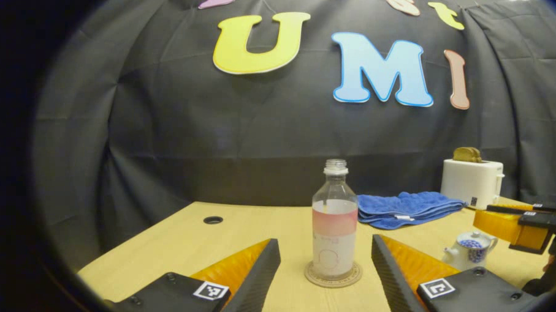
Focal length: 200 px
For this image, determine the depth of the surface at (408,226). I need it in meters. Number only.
0.360

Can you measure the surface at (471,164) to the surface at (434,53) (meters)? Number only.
0.476

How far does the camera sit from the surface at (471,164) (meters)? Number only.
0.361

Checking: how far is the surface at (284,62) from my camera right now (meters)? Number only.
0.538

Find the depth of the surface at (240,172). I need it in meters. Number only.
0.615

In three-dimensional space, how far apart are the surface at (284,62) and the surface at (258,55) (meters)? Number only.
0.091

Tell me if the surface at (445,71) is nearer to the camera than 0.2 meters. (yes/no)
No.

